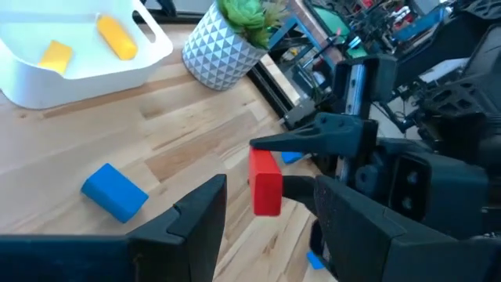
nearer jaws the red block at (264, 175) vs the small blue block at (108, 188):
red block
the white plastic bin at (39, 22) camera range (centimeters):
34.2
the white plastic bin at (39, 22) vert. offset from the tool axis, wrist cam (centimeters):
up: 9.4
